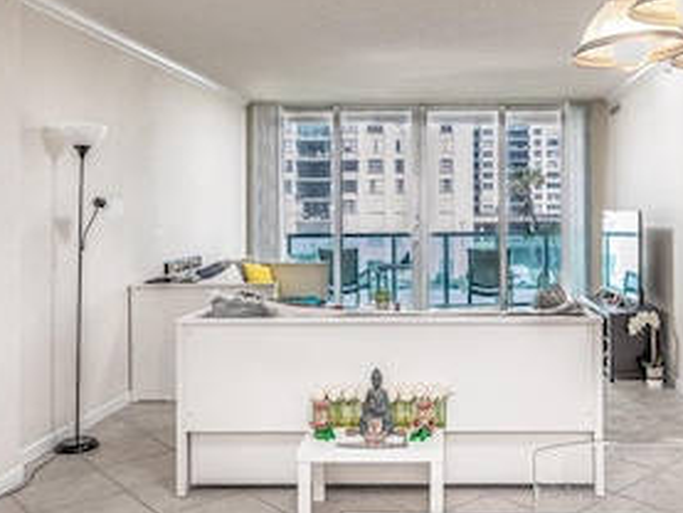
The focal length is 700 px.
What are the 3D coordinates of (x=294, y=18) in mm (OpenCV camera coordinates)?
(-278, -1502, 4349)

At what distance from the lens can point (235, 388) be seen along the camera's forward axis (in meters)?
3.56

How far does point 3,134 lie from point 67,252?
41.5 inches

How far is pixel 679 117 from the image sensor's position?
4.86 m

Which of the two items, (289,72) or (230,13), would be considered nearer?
(230,13)

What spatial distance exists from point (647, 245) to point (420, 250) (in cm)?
273

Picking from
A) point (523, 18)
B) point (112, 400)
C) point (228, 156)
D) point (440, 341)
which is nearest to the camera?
point (440, 341)

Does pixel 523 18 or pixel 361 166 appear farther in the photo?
pixel 361 166

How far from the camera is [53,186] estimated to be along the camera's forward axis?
14.0 ft

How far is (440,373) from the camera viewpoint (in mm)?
3451

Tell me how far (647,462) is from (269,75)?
17.2ft

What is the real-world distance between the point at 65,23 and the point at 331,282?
14.4 ft

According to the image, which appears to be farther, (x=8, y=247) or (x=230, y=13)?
(x=230, y=13)

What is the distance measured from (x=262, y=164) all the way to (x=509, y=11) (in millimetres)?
4374

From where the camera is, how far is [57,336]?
14.4 feet

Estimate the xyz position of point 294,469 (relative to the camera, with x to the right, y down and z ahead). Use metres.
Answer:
(-0.21, 1.04, 3.61)

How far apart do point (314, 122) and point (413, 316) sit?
5.01m

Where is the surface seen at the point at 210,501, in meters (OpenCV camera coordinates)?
(-0.59, 1.14, 3.52)

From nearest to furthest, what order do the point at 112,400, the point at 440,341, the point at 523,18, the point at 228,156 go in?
the point at 440,341 < the point at 523,18 < the point at 112,400 < the point at 228,156

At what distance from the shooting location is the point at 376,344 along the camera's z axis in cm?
347

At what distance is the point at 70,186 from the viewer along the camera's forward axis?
444 centimetres

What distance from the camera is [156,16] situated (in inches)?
172

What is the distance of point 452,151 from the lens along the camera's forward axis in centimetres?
781
